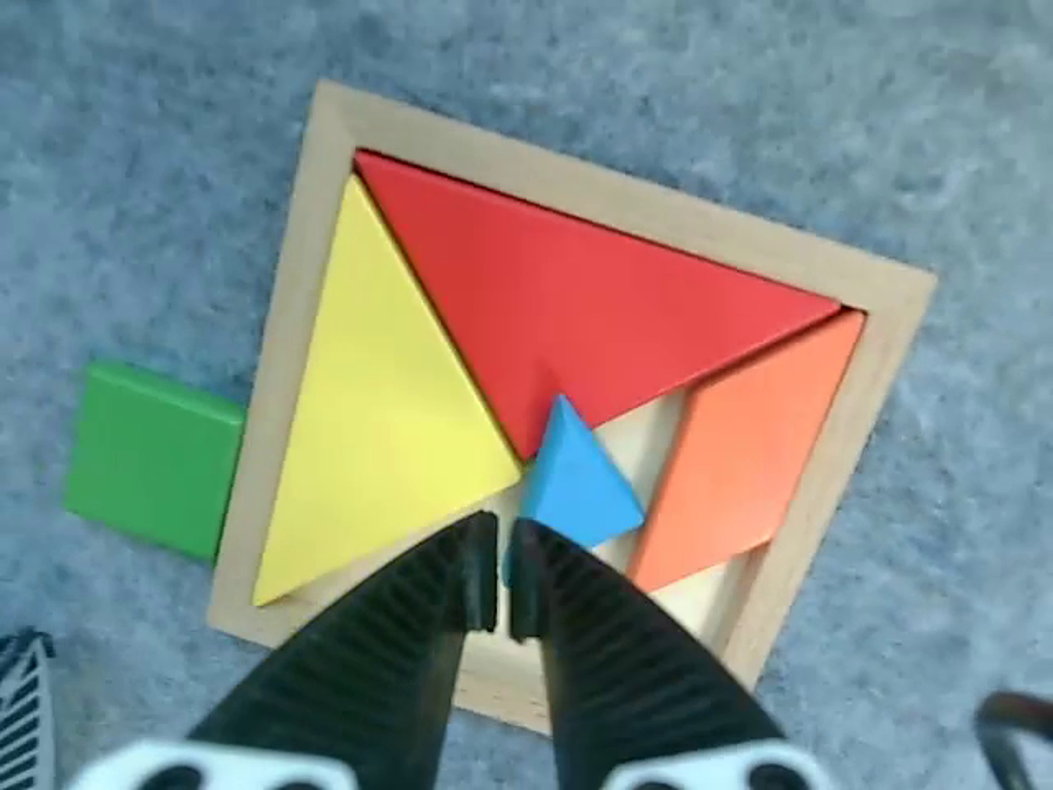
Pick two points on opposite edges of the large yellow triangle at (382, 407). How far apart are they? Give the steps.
Actual span: about 4.1 cm
Edge pixels: (300, 389), (500, 434)
Span in the image = sqrt((500 - 300)^2 + (434 - 389)^2) = 205 px
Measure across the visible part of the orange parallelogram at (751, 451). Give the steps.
Actual span: about 2.6 cm
Edge pixels: (682, 422), (802, 472)
Span in the image = sqrt((802 - 682)^2 + (472 - 422)^2) = 130 px
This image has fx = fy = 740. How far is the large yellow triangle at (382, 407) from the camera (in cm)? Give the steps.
Depth = focal length * actual span / span in the image = 740 * 4.1 / 205 = 14.8 cm
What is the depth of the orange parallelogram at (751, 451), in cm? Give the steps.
Depth = focal length * actual span / span in the image = 740 * 2.6 / 130 = 14.8 cm
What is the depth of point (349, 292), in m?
0.14
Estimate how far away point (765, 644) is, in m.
0.16
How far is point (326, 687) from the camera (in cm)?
8.5
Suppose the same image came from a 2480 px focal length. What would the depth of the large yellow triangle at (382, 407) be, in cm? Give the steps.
Depth = focal length * actual span / span in the image = 2480 * 4.1 / 205 = 49.6 cm
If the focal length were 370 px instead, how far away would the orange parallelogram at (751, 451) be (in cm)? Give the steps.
Depth = focal length * actual span / span in the image = 370 * 2.6 / 130 = 7.4 cm
